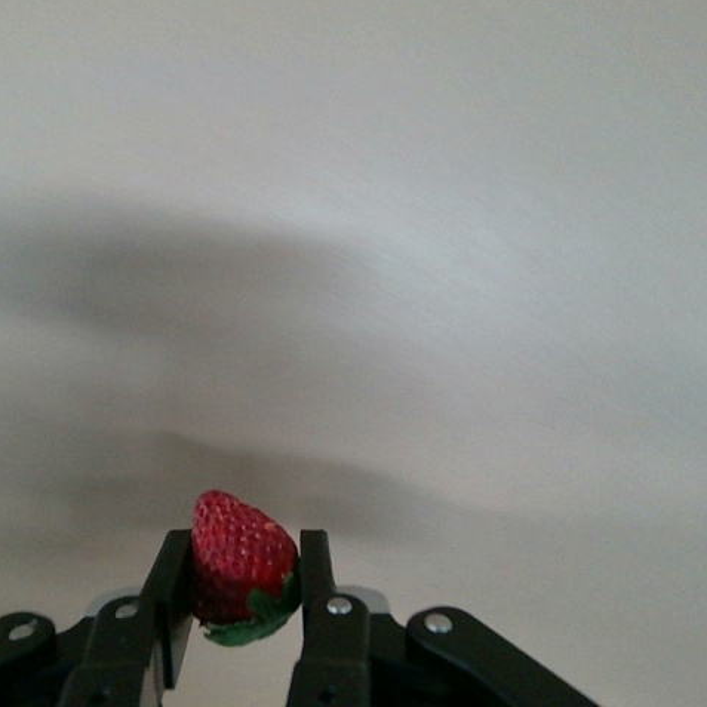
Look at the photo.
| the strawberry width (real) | 2.5 cm |
